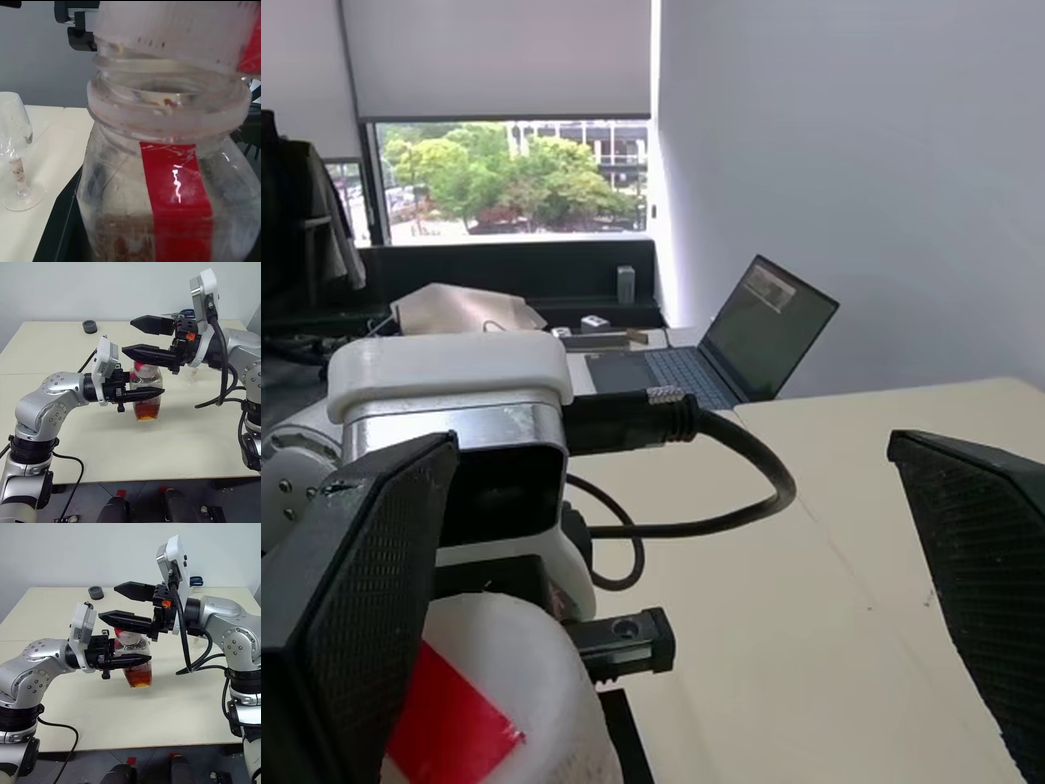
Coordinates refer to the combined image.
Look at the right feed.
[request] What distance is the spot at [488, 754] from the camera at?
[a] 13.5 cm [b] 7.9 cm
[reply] [b] 7.9 cm
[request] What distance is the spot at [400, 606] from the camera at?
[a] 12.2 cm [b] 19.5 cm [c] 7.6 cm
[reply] [c] 7.6 cm
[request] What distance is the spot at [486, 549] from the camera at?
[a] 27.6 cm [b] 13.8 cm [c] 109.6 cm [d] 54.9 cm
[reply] [b] 13.8 cm
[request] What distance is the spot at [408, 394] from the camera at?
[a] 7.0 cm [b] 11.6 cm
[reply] [b] 11.6 cm
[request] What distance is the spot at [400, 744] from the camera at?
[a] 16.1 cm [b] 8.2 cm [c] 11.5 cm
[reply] [b] 8.2 cm
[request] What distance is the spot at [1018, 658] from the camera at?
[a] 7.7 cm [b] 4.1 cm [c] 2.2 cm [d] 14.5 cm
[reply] [a] 7.7 cm
